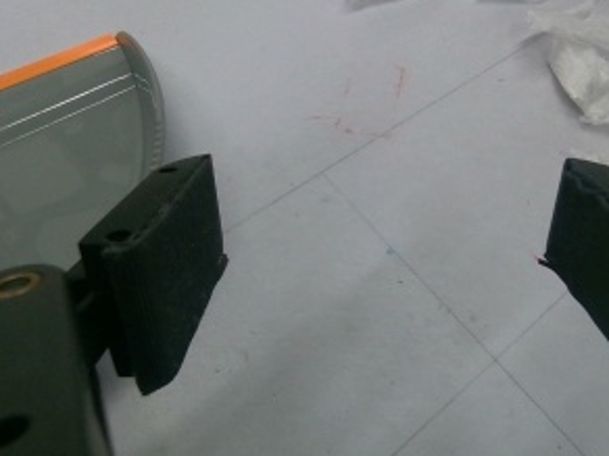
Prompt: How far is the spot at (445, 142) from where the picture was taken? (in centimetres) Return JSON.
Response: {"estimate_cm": 18.2}

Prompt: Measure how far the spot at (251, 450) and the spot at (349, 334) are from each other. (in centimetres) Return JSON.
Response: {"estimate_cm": 4.4}

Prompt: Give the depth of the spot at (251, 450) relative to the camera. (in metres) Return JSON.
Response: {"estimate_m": 0.132}

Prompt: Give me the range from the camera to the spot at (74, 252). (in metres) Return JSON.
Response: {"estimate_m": 0.167}

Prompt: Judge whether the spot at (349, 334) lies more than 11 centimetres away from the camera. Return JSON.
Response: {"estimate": true}

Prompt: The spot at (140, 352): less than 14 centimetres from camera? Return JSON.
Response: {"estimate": true}

